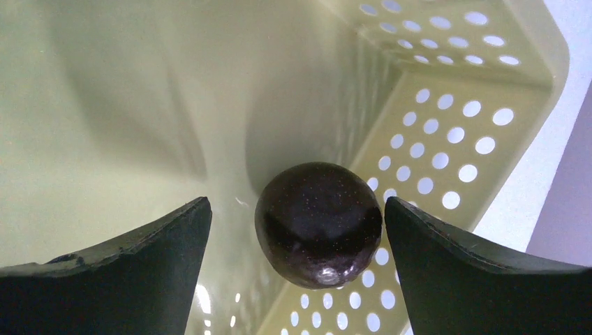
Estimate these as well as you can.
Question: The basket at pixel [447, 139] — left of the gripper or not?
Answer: No

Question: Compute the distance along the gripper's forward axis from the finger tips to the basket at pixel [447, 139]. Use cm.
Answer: The basket at pixel [447, 139]: 3 centimetres.

